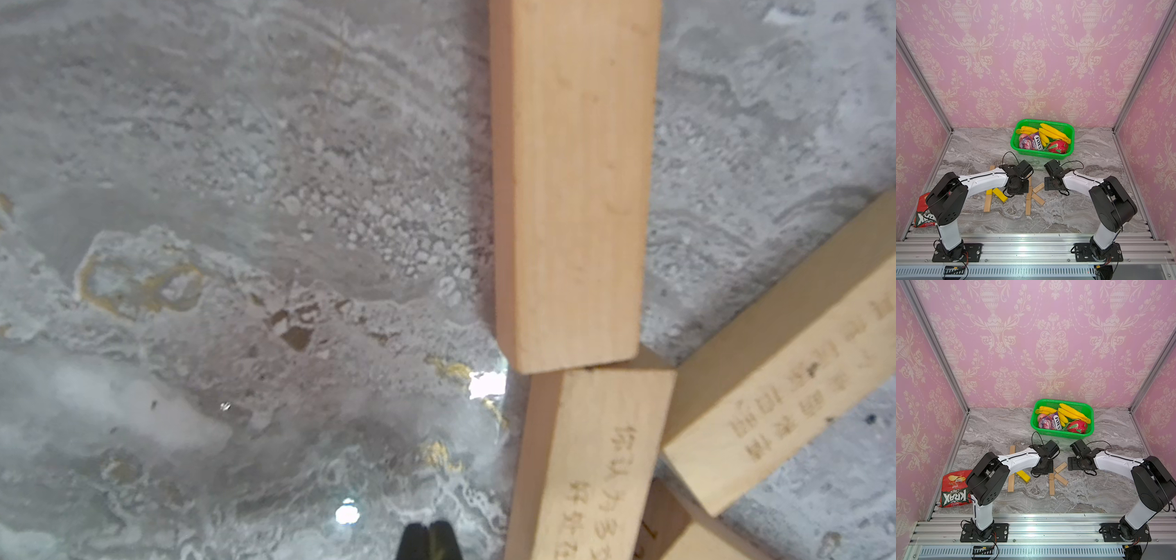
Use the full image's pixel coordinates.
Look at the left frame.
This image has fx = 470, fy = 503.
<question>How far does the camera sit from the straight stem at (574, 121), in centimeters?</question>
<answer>7.7 centimeters</answer>
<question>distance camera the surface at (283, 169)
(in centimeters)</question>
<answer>8.4 centimeters</answer>
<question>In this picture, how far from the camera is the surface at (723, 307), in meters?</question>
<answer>0.110 meters</answer>
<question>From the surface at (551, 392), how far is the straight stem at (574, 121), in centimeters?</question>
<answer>4.8 centimeters</answer>
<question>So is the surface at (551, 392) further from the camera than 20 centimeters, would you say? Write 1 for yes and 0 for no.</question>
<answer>0</answer>
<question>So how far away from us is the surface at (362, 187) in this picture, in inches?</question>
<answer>3.4 inches</answer>
